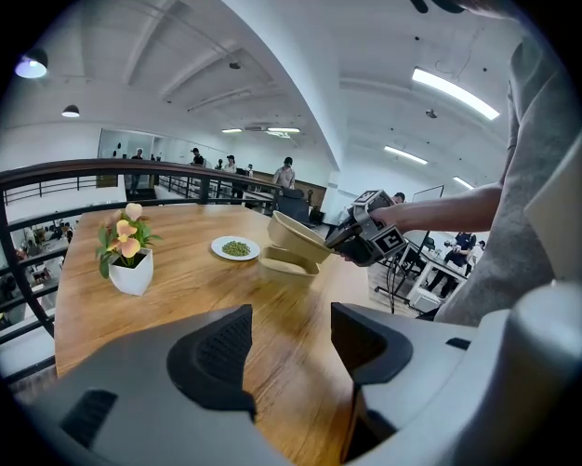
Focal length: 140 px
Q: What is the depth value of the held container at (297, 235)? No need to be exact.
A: 0.3 m
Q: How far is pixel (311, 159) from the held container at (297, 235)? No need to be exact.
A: 5.3 m
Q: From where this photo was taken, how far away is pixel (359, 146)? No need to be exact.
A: 4.1 m
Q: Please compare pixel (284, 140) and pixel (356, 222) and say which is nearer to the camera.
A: pixel (356, 222)
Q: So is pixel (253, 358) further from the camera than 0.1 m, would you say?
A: yes
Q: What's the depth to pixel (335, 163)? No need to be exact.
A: 3.8 m
